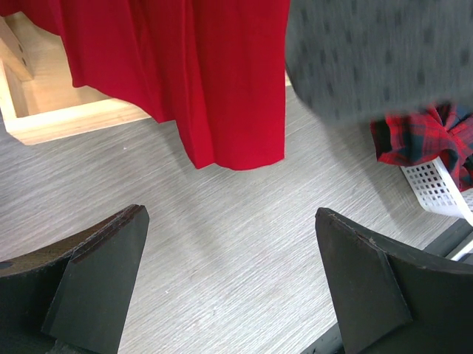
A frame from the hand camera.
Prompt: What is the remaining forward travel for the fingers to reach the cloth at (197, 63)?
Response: 14.4 centimeters.

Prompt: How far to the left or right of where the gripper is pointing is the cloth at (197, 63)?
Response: Left by 2.8 centimeters.

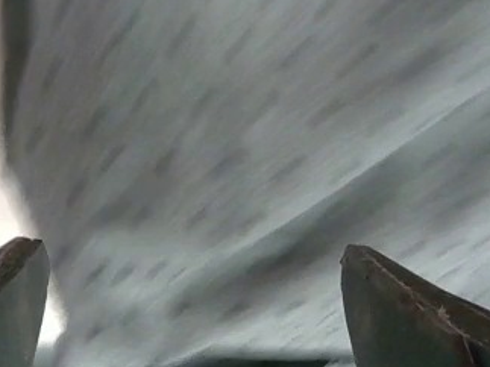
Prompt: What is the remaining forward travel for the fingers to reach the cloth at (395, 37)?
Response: 11.7 centimeters.

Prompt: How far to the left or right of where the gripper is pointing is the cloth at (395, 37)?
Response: Right by 8.0 centimeters.

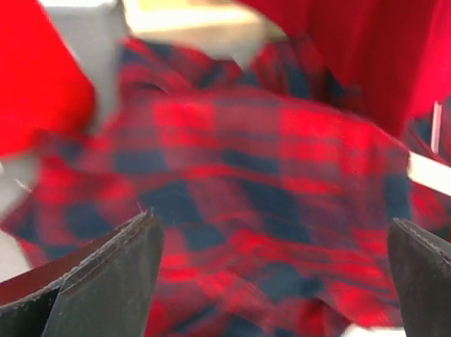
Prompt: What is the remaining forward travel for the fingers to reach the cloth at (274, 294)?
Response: 8.5 centimeters.

